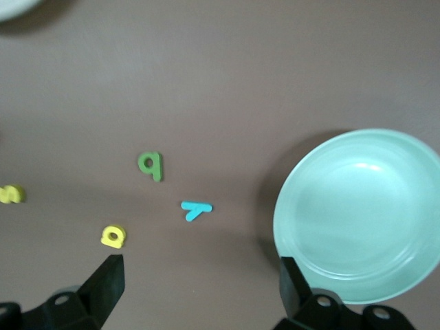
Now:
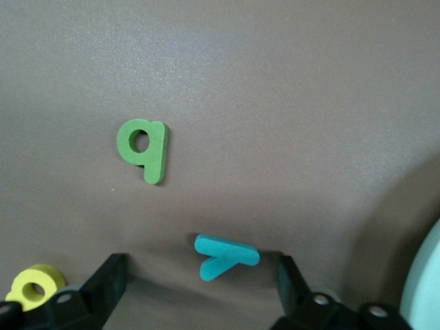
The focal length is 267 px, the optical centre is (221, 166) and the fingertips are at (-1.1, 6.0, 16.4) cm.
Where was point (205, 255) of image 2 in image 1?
[186, 209]
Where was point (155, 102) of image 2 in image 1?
[152, 143]
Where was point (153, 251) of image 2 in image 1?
[162, 211]
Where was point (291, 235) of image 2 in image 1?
[225, 195]
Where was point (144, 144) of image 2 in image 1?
[150, 164]
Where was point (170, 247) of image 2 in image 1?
[170, 208]
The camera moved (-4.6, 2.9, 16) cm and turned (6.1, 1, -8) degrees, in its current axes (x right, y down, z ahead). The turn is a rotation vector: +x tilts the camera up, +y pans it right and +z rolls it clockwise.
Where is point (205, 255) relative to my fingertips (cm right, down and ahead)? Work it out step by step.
Match in image 1: (186, 209)
Lens distortion: small
Corrected for the turn = (186, 209) rotated by (-6.1, -1, 8) degrees = (173, 233)
Parallax in x = 173 − 205 = -32 px
Pixels from centre = 173 − 221 = -48 px
Depth = (focal length × move right − pixels from centre × move ahead) / parallax = (267 × (-4.6) − (-48) × 16) / (-32) = (-1228.2 − (-768)) / (-32) = -460.2 / (-32) = 14.4 cm
Right of the camera = (x − centre x) × depth / focal length = (205 − 221) × 14.4 / 267 = -0.9 cm
Down from the camera = (y − centre y) × depth / focal length = (255 − 166) × 14.4 / 267 = 4.8 cm
From the fingertips = (right, down, depth) − fingertips = (-0.9, 4.8, 14.4) − (-1.1, 6.0, 16.4) = (0.2, -1.2, -2.0) cm
Between the fingers? maybe
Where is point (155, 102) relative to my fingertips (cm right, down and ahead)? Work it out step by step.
Match in image 1: (152, 143)
Lens distortion: small
Corrected for the turn = (152, 143) rotated by (-6.1, -1, 8) degrees = (149, 162)
Parallax in y = 162 − 102 = 60 px
Pixels from centre = 162 − 166 = -4 px
Depth = (focal length × move down − pixels from centre × move ahead) / parallax = (267 × 2.9 − (-4) × 16) / 60 = (774.3 − (-64)) / 60 = 838.3 / 60 = 14.0 cm
Right of the camera = (x − centre x) × depth / focal length = (155 − 221) × 14.0 / 267 = -3.5 cm
Down from the camera = (y − centre y) × depth / focal length = (102 − 166) × 14.0 / 267 = -3.4 cm
From the fingertips = (right, down, depth) − fingertips = (-3.5, -3.4, 14.0) − (-1.1, 6.0, 16.4) = (-2.4, -9.4, -2.4) cm
Between the fingers? no
